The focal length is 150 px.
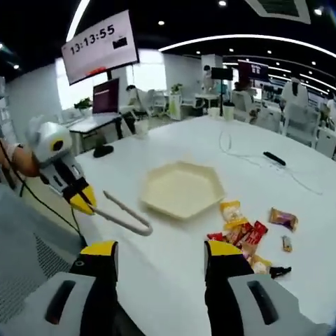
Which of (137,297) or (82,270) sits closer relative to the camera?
(82,270)

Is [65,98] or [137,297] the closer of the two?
[137,297]

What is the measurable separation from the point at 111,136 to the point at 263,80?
3.085m

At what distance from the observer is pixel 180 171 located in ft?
1.487

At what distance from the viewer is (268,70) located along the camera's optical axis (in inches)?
70.79

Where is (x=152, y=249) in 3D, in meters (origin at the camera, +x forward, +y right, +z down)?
(0.245, -0.028, 0.151)

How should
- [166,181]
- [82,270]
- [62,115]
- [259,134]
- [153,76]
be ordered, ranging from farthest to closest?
[153,76] → [62,115] → [259,134] → [166,181] → [82,270]

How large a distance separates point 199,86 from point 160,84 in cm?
185.3

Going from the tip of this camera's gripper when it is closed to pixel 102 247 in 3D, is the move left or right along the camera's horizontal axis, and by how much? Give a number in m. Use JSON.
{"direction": "left", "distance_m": 0.049}

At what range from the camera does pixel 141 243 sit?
0.256m

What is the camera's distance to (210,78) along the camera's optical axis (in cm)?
372.5

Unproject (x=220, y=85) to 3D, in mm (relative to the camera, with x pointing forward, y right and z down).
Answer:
(3269, 1392, -2147)

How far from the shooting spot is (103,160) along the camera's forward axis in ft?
1.871

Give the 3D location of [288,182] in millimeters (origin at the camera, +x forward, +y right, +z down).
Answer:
(379, 412, 43)

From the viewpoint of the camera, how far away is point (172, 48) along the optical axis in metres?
4.253

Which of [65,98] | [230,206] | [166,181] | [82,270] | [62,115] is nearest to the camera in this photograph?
[82,270]

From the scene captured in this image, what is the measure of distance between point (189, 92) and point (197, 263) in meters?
4.139

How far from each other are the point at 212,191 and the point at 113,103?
0.770 metres

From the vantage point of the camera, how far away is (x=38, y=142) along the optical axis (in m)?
0.162

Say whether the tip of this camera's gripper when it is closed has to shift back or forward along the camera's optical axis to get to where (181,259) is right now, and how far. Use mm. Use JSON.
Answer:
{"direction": "forward", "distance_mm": 99}

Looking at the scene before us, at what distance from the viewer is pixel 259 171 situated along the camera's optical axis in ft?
1.446

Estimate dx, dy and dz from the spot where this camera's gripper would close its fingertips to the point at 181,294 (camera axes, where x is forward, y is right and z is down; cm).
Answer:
(4.2, 1.8, 13.6)

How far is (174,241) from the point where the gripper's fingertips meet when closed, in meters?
0.156

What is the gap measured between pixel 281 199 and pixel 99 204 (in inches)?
19.71

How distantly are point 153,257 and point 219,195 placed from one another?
0.673ft

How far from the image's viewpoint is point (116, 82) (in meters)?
0.742

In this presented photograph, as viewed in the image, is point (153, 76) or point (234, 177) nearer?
point (234, 177)
